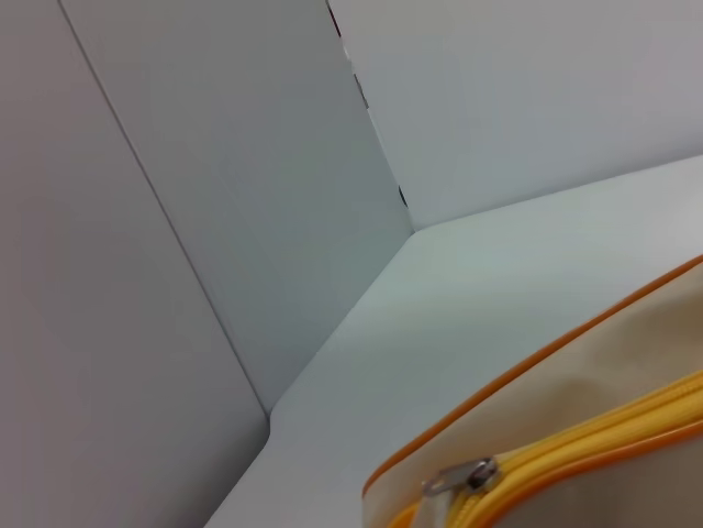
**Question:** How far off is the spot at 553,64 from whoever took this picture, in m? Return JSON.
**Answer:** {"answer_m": 0.757}

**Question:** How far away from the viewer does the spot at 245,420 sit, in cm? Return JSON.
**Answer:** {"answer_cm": 53.0}

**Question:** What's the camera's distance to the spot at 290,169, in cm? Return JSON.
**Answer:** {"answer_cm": 67.6}

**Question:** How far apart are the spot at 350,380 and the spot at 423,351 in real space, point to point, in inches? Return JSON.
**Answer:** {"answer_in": 2.5}

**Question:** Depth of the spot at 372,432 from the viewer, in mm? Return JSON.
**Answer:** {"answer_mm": 468}

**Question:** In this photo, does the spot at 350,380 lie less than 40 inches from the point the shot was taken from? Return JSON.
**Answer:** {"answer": true}

